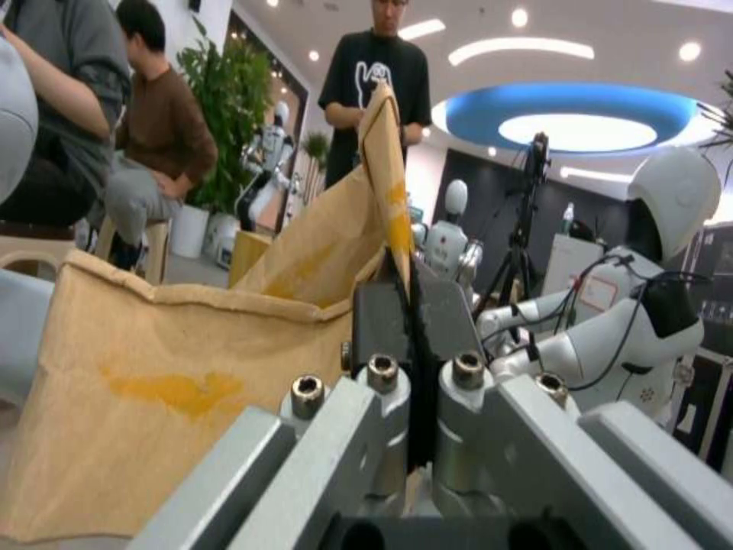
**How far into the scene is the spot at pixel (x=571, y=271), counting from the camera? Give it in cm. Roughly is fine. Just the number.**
224

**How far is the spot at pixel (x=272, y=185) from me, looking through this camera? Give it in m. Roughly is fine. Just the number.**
3.47

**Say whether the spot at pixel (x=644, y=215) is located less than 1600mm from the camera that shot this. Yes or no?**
yes

